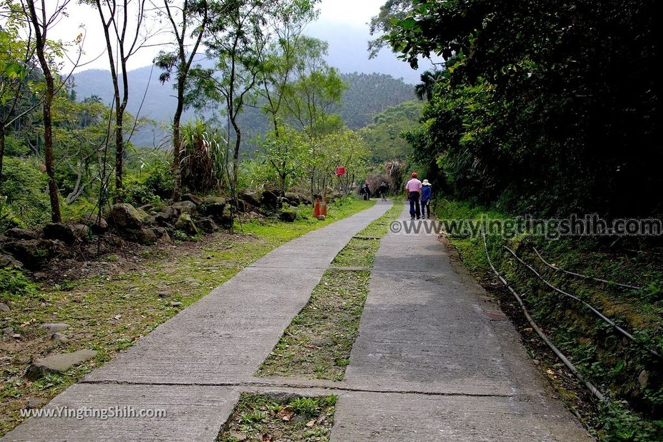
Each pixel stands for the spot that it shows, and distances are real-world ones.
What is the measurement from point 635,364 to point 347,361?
2067 mm

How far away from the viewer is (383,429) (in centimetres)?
275

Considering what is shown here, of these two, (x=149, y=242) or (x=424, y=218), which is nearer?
(x=149, y=242)

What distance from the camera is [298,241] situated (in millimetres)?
10352

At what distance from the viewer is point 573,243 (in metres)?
6.26

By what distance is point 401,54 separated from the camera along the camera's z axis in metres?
5.72

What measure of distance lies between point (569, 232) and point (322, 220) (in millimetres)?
10021

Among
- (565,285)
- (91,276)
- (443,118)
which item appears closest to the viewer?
(565,285)

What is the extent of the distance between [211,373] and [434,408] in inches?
64.6

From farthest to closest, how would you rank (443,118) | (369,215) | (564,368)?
(369,215)
(443,118)
(564,368)

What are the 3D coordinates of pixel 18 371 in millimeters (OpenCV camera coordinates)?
(-2403, 1158, 3521)

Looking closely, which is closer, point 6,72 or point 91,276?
point 6,72

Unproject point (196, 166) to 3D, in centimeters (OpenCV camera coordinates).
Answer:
(-391, -158, 1330)

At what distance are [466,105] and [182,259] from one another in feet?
20.8

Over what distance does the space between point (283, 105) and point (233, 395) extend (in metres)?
31.4

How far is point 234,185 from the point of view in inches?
476

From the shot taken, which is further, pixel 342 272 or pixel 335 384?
pixel 342 272

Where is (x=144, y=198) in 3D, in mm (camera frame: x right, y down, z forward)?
(-4453, -538, 10898)

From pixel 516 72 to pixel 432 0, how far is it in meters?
2.15

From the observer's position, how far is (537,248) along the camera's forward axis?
689cm

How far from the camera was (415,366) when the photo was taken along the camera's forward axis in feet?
12.0

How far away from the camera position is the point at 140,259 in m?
7.21

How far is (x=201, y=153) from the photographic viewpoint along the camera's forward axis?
13148mm
